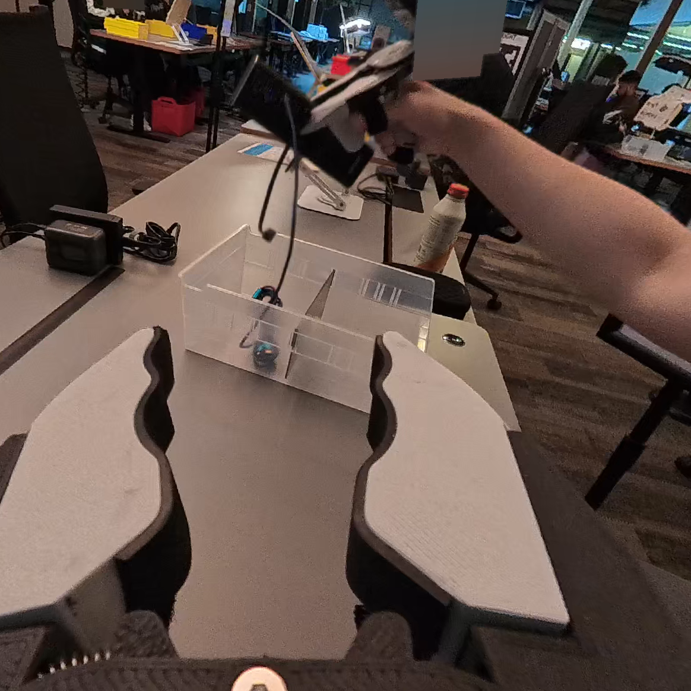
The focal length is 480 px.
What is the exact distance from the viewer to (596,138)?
4.279 m

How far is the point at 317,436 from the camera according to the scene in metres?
0.506

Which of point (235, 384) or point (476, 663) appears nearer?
point (476, 663)

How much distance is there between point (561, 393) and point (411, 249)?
1.314 meters

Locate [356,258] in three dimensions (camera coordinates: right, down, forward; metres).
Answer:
(0.008, -0.117, 0.670)

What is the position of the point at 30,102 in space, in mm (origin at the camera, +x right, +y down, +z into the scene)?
(-637, -488, 894)

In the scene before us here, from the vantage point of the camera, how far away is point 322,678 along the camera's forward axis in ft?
0.164

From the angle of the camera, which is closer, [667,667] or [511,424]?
[667,667]

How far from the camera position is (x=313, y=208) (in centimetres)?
125.5

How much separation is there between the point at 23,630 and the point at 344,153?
561 mm

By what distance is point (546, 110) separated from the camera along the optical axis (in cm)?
368.9

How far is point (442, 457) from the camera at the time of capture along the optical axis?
87 mm

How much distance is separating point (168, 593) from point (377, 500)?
3.7 cm

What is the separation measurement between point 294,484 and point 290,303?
0.334 m

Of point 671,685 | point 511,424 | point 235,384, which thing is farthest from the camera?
point 511,424

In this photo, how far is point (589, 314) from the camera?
3.048 metres

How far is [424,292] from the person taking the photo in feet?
2.244

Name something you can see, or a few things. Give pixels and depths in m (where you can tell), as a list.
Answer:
- clear divided box (395, 296)
- hub (275, 105): 0.506 m
